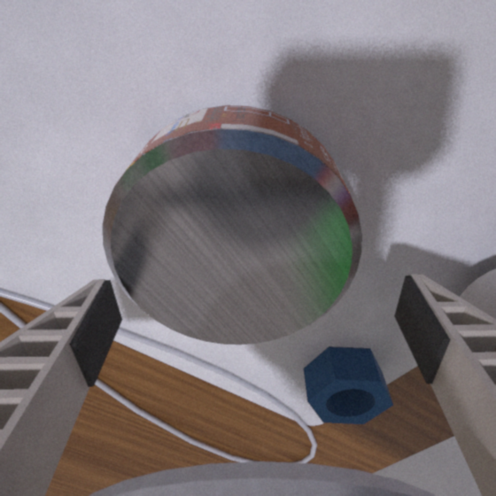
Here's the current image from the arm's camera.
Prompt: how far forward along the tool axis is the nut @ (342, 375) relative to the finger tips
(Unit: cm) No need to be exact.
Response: 2 cm

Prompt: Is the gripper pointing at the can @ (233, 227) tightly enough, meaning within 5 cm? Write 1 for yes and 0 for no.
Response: 1

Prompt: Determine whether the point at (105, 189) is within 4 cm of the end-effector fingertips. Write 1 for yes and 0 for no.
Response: 0

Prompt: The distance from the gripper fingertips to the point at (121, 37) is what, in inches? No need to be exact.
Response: 4 in

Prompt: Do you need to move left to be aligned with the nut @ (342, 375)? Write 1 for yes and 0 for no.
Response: 0

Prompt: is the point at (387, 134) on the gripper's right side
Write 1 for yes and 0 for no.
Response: 1

